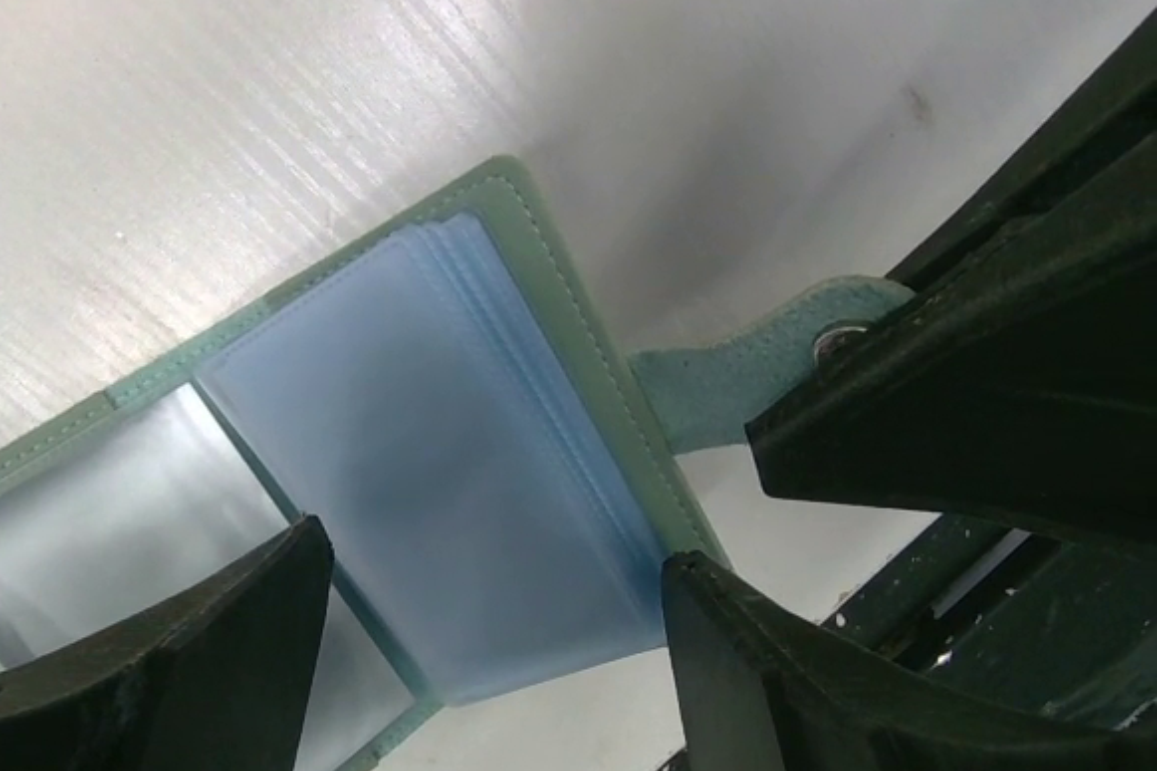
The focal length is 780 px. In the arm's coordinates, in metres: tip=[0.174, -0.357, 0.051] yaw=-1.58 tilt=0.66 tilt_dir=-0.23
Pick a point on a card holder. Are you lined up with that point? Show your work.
Card holder: at (429, 393)
Going straight down, the gripper lands at: (487, 557)
Offset right in the image ≈ -0.010 m
Offset up in the image ≈ 0.033 m
Image right, in the arm's axes = (cos(yaw), sin(yaw)) = (cos(-1.58), sin(-1.58)) = (-0.009, -1.000)
Image up, in the arm's axes = (-sin(yaw), cos(yaw)) = (1.000, -0.009)
Move = offset right · image right + offset up · image up = -0.010 · (-0.009, -1.000) + 0.033 · (1.000, -0.009) = (0.033, 0.010) m
Target = tip + move = (0.174, -0.357) + (0.033, 0.010) = (0.207, -0.347) m
Length of the move = √(0.033² + 0.010²) = 0.034 m
Lined up (within 0.02 m)? 0.034 ≥ 0.02, so no
